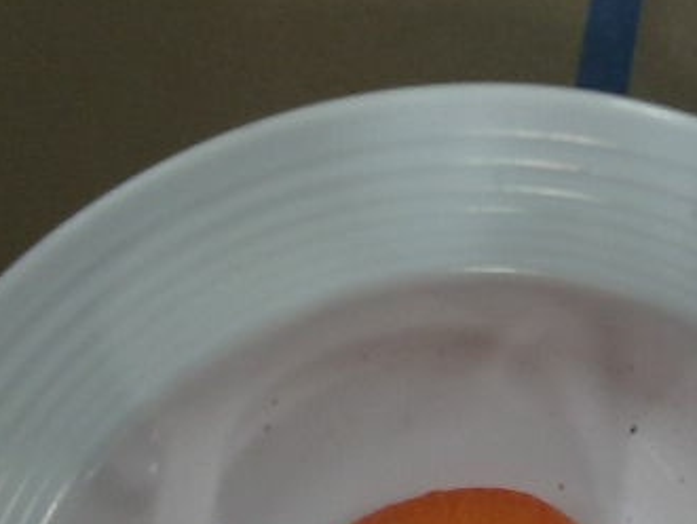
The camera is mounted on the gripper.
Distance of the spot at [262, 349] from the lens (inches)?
The depth is 6.5in.

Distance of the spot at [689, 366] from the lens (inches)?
The depth is 6.5in.

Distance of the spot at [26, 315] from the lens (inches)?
The depth is 6.1in.

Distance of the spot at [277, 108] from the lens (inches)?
The depth is 7.3in.

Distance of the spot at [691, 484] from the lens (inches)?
The depth is 7.1in.

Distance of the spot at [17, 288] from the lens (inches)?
The depth is 6.0in.

